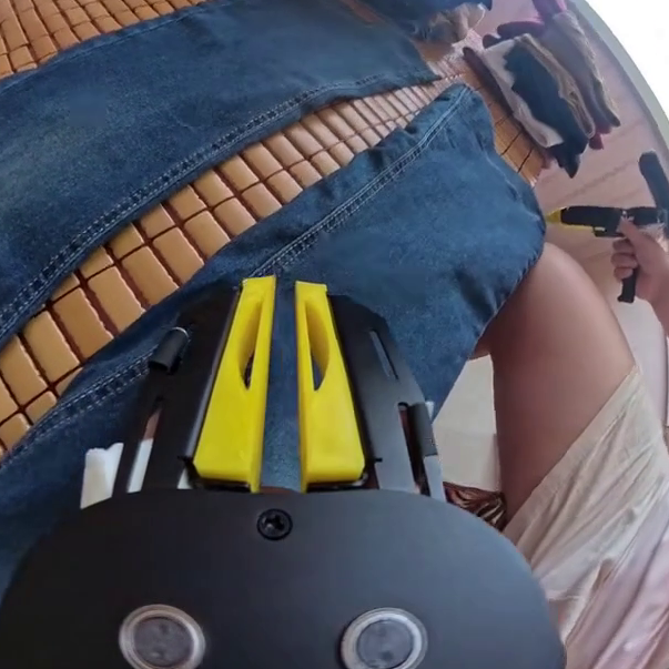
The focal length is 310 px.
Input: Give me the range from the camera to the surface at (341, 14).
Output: 0.312 metres
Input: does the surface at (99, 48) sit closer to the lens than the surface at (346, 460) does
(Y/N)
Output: N
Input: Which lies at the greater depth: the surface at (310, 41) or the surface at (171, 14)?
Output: The surface at (310, 41)
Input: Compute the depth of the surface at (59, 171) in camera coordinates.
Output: 0.134 metres
